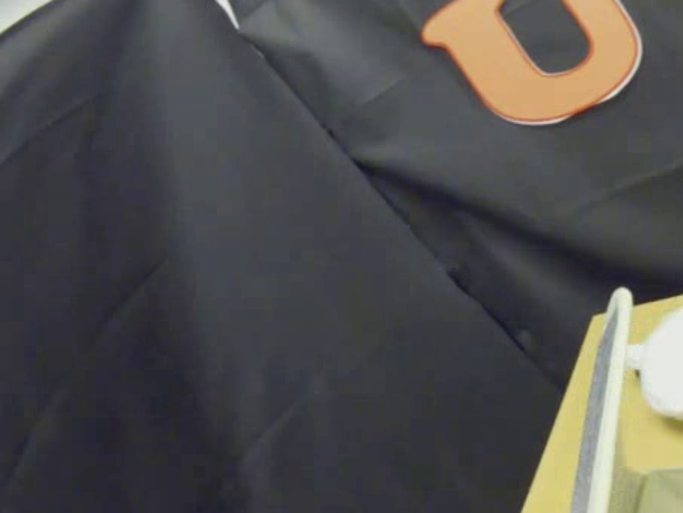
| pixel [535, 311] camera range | 92.1 centimetres. |
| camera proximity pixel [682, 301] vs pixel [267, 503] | Pixel [682, 301]. |
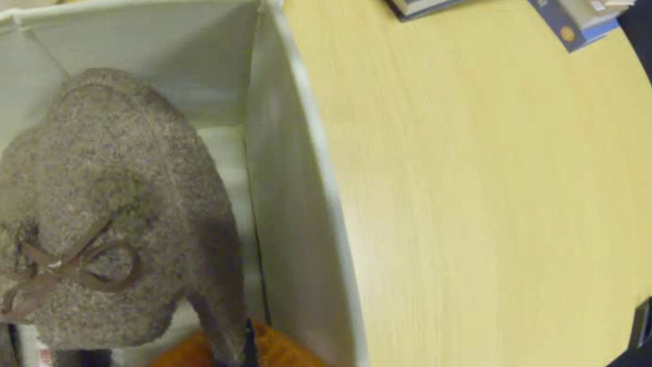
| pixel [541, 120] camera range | 36.3 centimetres. |
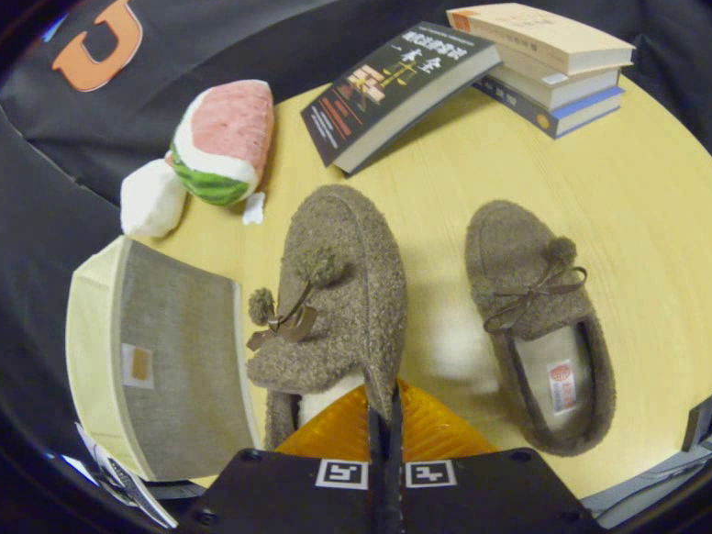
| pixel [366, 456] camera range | 7.6 centimetres. |
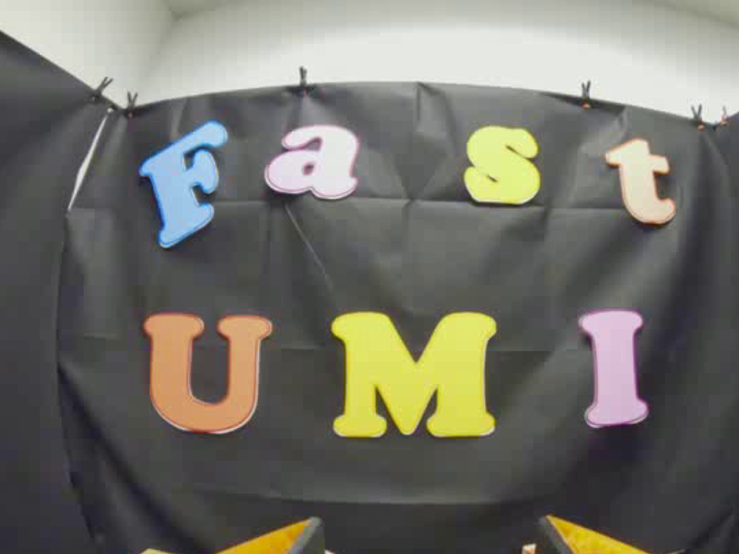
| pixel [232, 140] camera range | 114.8 centimetres. |
